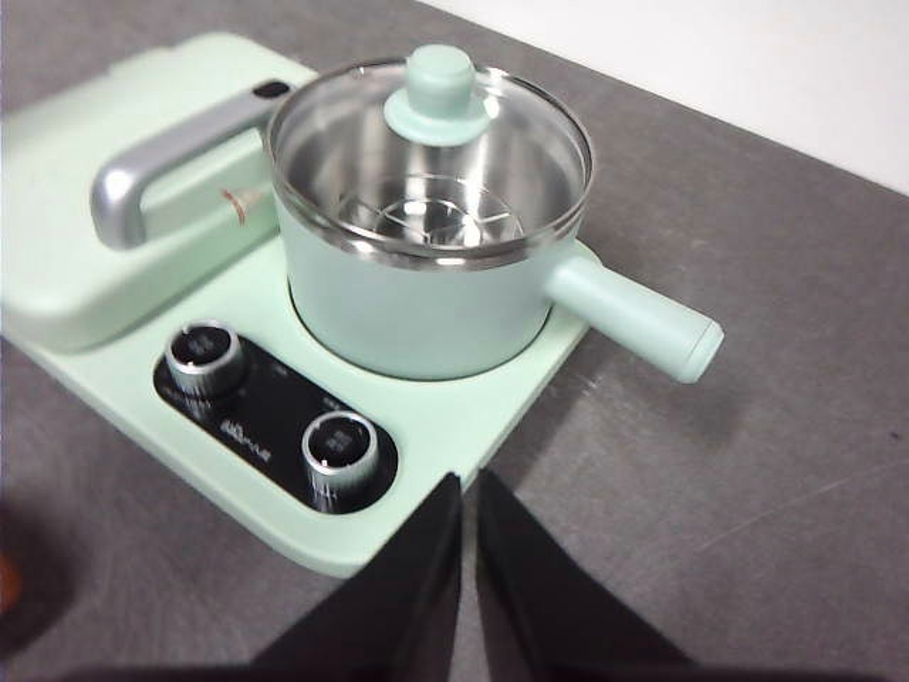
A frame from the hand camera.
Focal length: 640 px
How should the TCP move, along its own three axes, to reach the small mint-green steamer seen at 419,272?
(A) left by 20 millimetres, up by 0 millimetres, forward by 159 millimetres
(B) right by 20 millimetres, up by 0 millimetres, forward by 159 millimetres
Answer:
(A) left by 20 millimetres, up by 0 millimetres, forward by 159 millimetres
